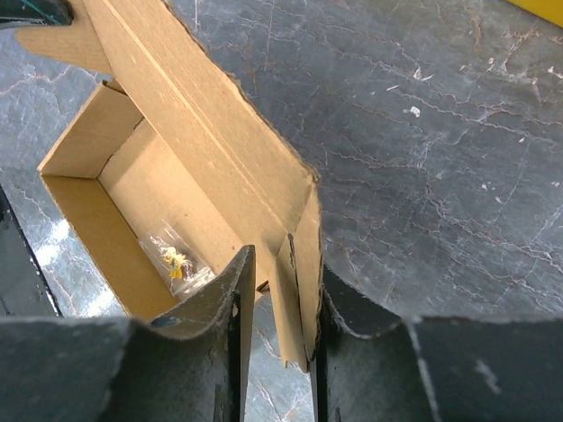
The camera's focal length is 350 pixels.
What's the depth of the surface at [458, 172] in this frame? 8.4 inches
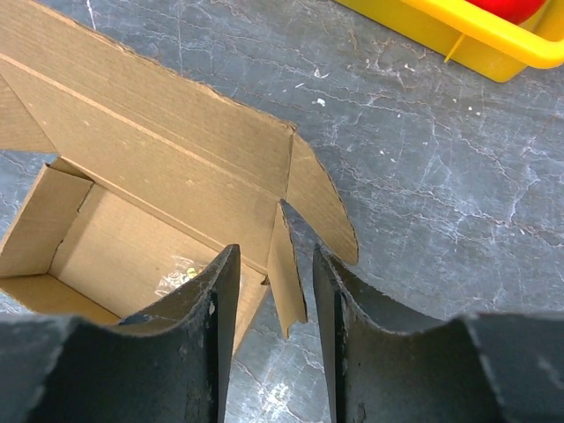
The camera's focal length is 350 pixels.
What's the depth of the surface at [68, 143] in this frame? 8.5 inches
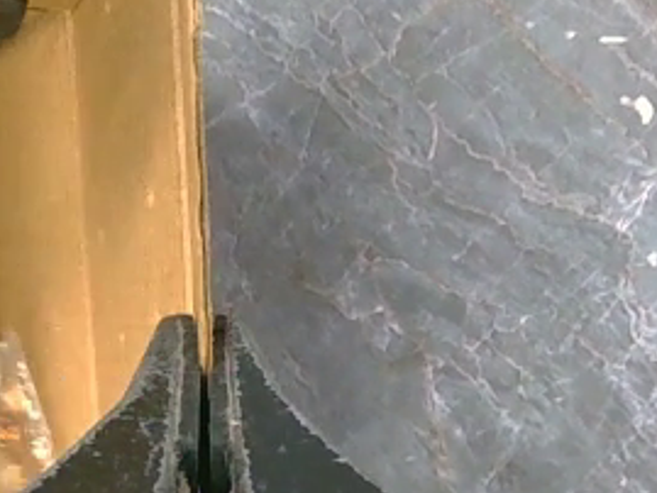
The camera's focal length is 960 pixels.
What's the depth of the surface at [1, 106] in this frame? 11.5 inches
